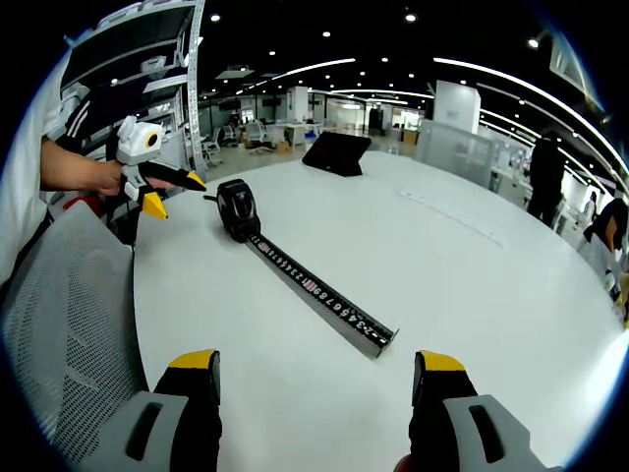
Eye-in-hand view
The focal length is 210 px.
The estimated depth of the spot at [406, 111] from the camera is 177 in.
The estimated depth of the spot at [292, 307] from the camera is 8 in.
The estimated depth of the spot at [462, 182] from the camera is 26 in.
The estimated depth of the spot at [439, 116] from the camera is 130 in.
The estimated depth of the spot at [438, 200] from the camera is 18 in.
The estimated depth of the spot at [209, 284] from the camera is 9 in.
